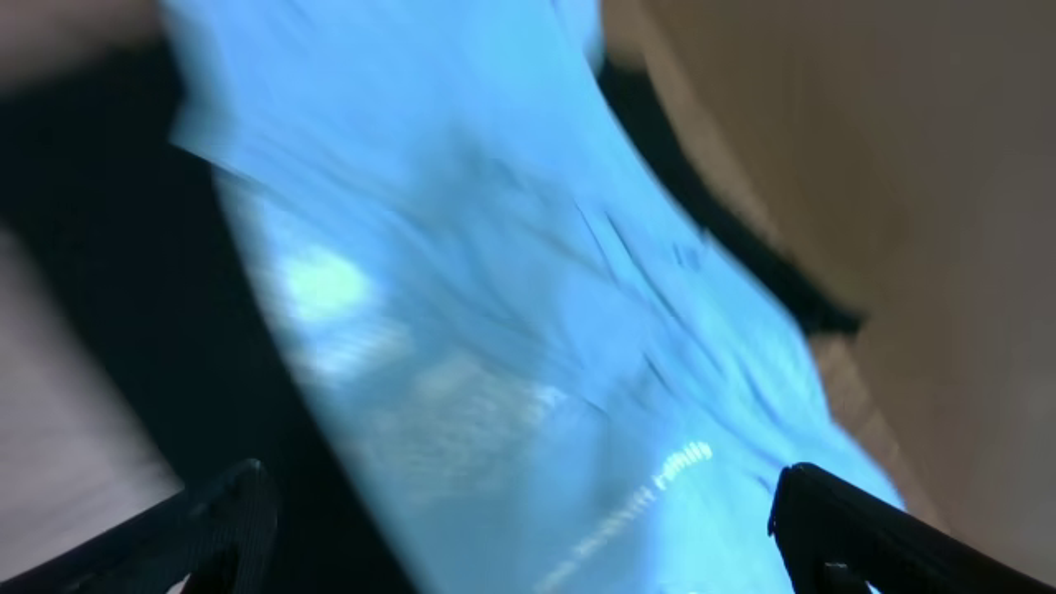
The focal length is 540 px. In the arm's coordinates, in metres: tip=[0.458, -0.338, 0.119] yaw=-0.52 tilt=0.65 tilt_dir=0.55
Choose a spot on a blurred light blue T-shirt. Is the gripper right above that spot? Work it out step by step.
Blurred light blue T-shirt: pixel (494, 330)
Where the gripper would land: (416, 420)
Offset right in the picture ≈ 0.031 m
Offset up in the picture ≈ 0.037 m
Picture right, in the arm's axes = (cos(yaw), sin(yaw)) = (cos(-0.52), sin(-0.52)) = (0.868, -0.497)
Picture up, in the arm's axes = (-sin(yaw), cos(yaw)) = (0.497, 0.868)
Move = offset right * picture right + offset up * picture up = 0.031 * (0.868, -0.497) + 0.037 * (0.497, 0.868) = (0.045, 0.017) m
New position = tip + move = (0.458, -0.338) + (0.045, 0.017) = (0.503, -0.321) m
Distance to move = sqrt(0.045^2 + 0.017^2) = 0.048 m
Lined up (within 0.02 m)? 0.048 >= 0.02, so no
